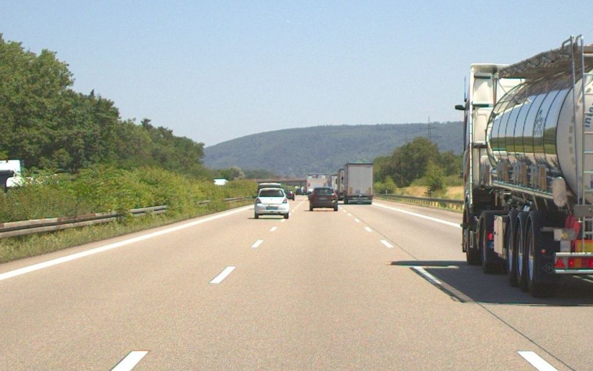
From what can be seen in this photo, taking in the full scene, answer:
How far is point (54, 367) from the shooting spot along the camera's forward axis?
15277 mm

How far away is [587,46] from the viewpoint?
2362 cm

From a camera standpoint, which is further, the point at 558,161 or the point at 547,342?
the point at 558,161

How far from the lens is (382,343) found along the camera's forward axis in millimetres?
17713

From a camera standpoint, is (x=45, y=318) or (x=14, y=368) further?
(x=45, y=318)

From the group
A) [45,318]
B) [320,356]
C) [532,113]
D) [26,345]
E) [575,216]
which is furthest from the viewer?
[532,113]

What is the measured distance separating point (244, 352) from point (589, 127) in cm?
736

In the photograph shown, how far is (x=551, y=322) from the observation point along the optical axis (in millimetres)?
20497

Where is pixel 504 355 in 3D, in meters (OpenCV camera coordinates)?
(1.89, 1.53, 16.48)

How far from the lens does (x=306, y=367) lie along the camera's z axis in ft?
50.6

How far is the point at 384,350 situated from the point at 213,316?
4462 millimetres

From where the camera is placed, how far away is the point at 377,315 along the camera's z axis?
21227mm

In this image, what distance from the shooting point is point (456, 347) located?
17.3 m

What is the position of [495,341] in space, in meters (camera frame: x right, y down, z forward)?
(1.97, 1.54, 17.97)

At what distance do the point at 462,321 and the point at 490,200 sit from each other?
515 inches

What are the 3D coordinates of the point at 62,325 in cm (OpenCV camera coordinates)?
(-255, 152, 1990)

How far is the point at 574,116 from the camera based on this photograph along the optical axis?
23770 millimetres

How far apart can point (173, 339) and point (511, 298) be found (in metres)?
7.89

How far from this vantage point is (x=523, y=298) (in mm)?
24873

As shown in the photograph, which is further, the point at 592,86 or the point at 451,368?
the point at 592,86

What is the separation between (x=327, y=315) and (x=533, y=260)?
21.3 feet

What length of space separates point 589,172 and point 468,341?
5.68 metres

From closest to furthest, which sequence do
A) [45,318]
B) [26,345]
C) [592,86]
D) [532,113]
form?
[26,345]
[45,318]
[592,86]
[532,113]
